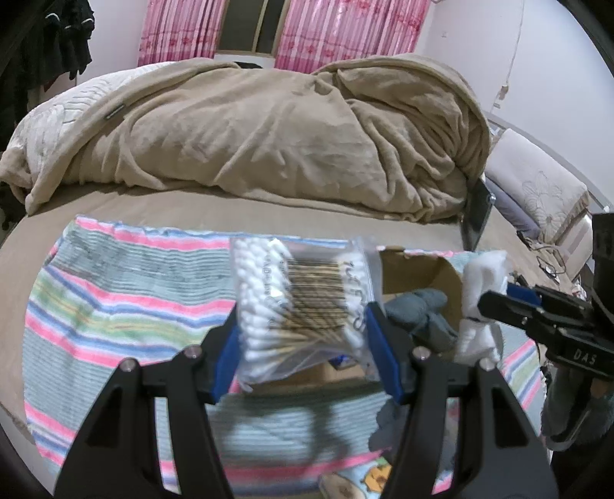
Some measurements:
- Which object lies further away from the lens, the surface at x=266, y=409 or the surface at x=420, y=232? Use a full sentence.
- Between the surface at x=420, y=232 and the surface at x=266, y=409, the one that lies farther from the camera is the surface at x=420, y=232.
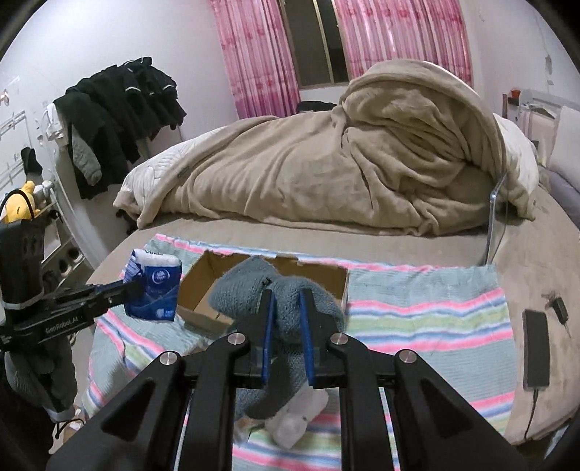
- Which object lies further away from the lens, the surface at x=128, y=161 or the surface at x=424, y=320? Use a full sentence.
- Between the surface at x=424, y=320 and the surface at x=128, y=161, the one that lies farther from the camera is the surface at x=128, y=161.
